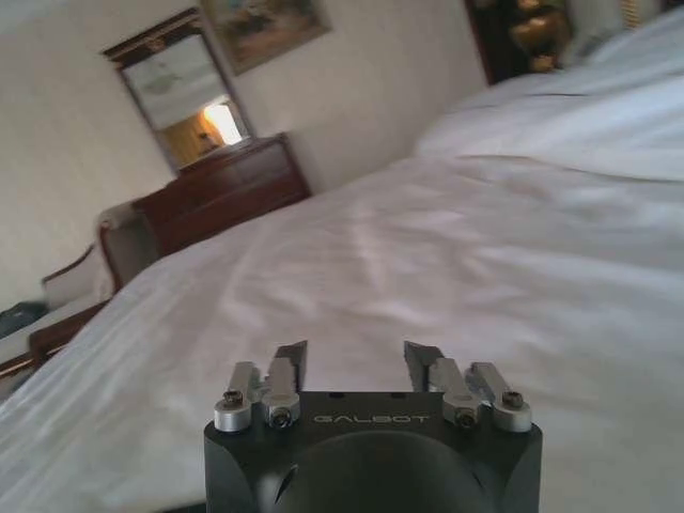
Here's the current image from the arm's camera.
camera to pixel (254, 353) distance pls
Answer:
0.50 metres.
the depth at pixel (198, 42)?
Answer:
2.83 metres.
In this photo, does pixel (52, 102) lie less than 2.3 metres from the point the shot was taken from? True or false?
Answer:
False.
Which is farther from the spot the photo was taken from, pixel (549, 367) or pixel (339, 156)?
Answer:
Pixel (339, 156).
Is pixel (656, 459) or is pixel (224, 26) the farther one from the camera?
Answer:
Pixel (224, 26).
